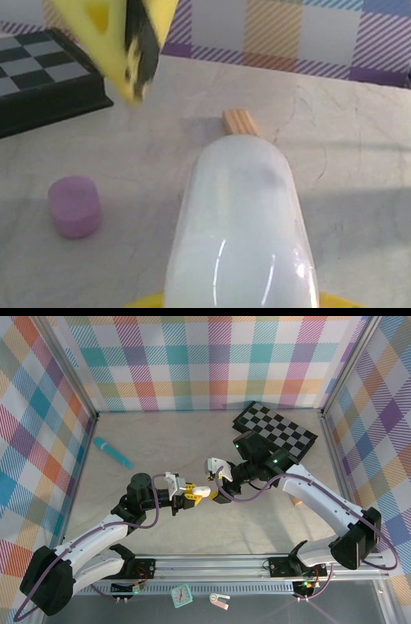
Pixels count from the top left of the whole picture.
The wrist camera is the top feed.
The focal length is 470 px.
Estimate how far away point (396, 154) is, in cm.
52.2
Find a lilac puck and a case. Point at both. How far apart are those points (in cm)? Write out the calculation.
Lilac puck: pixel (74, 206), depth ≈ 38.7 cm
Case: pixel (242, 273), depth ≈ 5.8 cm
Gap in the image plane ≈ 14.5 cm
Depth gap = 38.7 - 5.8 = 32.9 cm
Straight-line distance = √(gap in the image plane² + depth gap²) = √(14.5² + 32.9²) = 36.0 cm
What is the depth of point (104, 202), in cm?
42.9
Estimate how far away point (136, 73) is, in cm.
9.6
